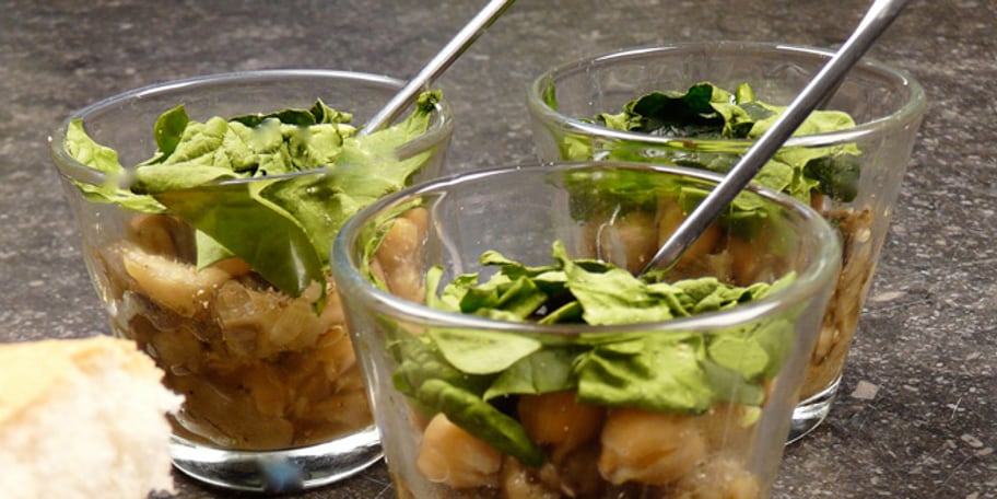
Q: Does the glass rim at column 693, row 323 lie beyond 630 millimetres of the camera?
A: no
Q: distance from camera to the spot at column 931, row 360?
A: Estimated at 432 millimetres.
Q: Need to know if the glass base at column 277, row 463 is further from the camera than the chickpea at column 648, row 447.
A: yes
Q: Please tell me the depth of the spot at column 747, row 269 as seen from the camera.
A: 347 millimetres, roughly.
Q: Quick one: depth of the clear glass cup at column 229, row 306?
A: Somewhere near 366 millimetres.
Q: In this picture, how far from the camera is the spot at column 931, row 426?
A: That's 408 millimetres.
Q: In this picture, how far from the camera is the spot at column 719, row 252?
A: Roughly 353 millimetres.
